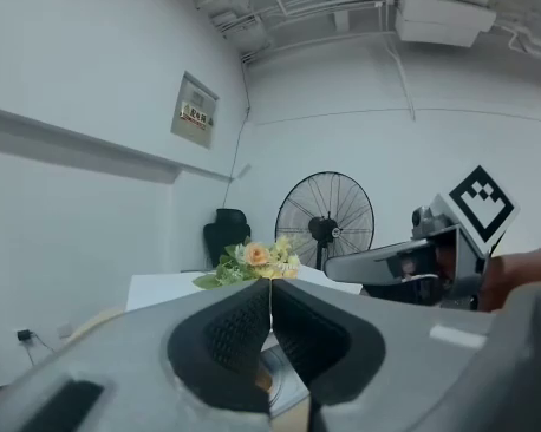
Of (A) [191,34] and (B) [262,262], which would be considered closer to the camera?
(B) [262,262]

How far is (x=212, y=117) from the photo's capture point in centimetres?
147.5

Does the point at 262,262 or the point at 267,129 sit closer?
the point at 262,262

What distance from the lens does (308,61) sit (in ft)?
5.237

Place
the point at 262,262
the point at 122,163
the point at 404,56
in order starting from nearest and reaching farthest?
the point at 262,262 → the point at 122,163 → the point at 404,56

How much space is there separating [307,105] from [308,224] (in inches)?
50.96

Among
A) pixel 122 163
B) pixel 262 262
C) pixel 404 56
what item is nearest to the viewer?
pixel 262 262

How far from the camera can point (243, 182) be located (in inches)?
75.82

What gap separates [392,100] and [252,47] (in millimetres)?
1736

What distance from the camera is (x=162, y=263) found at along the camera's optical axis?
4.230 feet

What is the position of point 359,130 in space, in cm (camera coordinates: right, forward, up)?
(84.9, 146.0, 79.1)

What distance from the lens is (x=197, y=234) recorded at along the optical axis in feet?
5.033

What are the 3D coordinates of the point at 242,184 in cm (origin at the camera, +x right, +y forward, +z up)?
(-30.8, 193.2, 34.4)

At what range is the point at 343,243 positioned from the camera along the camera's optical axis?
1194 millimetres

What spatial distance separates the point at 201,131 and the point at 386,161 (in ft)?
5.478

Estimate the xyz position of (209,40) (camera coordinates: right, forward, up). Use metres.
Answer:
(-0.603, 1.202, 1.694)

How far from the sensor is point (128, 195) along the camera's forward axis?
99.3 cm

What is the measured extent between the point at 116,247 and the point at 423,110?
2.741 meters

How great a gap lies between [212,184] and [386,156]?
1.644 meters

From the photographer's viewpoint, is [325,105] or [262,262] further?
[325,105]

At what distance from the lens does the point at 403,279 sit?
130 millimetres

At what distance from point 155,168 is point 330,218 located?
131.2cm

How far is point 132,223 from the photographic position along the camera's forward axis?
3.432 feet
